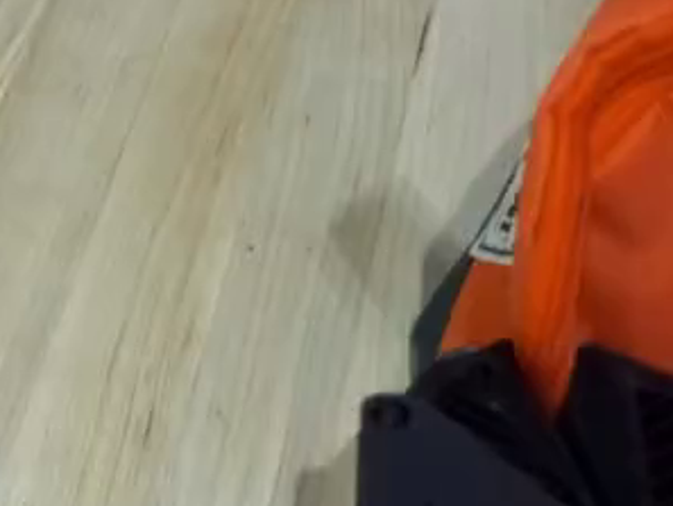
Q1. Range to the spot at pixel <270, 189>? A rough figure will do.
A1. Approx. 28 cm.

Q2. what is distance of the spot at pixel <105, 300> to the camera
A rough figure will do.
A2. Approx. 26 cm.

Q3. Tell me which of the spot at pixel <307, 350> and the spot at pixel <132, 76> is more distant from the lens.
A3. The spot at pixel <132, 76>.

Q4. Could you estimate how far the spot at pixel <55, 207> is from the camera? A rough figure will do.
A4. Approx. 27 cm.

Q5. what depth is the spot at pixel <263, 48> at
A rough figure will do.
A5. Approx. 31 cm.

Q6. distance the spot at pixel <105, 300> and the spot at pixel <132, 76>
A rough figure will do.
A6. Approx. 9 cm.

